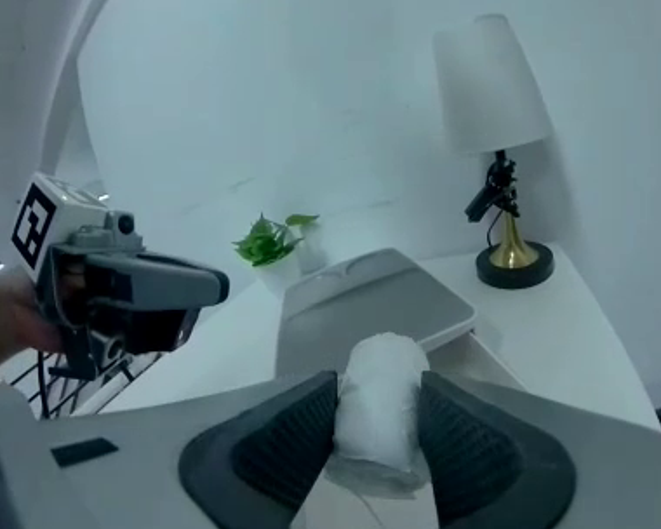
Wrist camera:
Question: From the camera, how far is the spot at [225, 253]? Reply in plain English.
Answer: Roughly 34.3 inches from the viewpoint.

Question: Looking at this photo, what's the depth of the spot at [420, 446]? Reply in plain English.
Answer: That's 3.6 inches.

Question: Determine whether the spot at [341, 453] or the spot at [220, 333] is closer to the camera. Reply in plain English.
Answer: The spot at [341, 453] is nearer.

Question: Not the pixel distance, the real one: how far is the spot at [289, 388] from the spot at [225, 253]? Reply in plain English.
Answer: It's about 33.7 inches.

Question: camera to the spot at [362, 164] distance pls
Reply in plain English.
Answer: Looks like 20.9 inches.

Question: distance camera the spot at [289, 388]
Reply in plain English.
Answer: Somewhere near 3.5 inches.

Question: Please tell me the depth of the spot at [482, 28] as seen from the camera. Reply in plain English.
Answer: Estimated at 8.4 inches.

